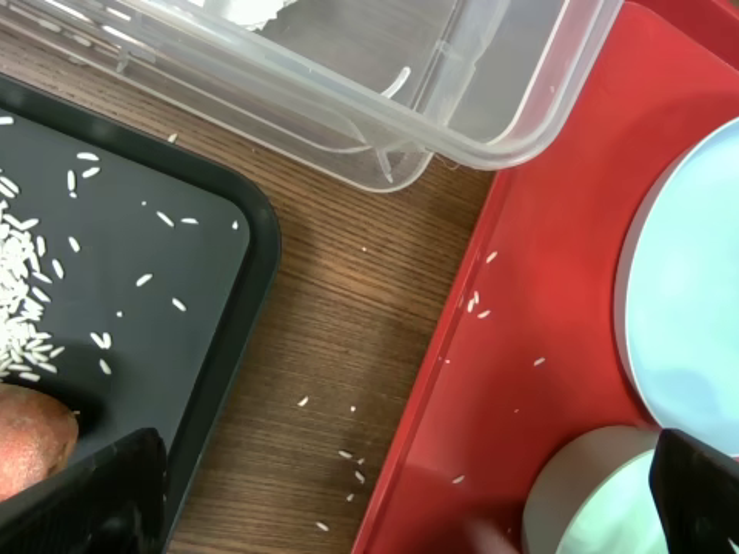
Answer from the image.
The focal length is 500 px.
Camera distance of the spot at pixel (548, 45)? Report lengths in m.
approx. 0.120 metres
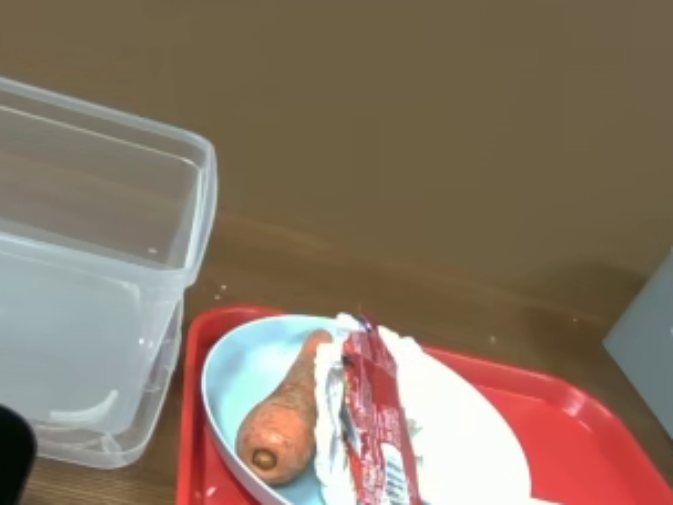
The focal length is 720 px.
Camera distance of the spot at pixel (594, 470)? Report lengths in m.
approx. 0.454 metres
